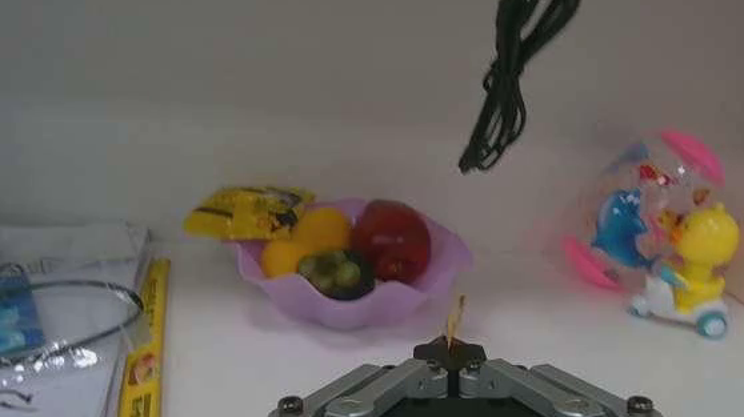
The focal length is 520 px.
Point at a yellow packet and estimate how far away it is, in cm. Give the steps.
Pixel: (238, 212)
Opposite edges: (190, 213), (302, 213)
Size in pixels = 302 - 190 = 112 px
True size ≈ 9.3 cm
Distance = focal length × true size / size in pixels = 520 × 9.3 / 112 = 43.2 cm
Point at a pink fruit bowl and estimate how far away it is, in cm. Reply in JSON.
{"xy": [392, 301], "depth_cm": 40.7}
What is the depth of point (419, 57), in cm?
53.0
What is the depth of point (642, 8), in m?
0.55
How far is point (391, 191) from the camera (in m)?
0.58
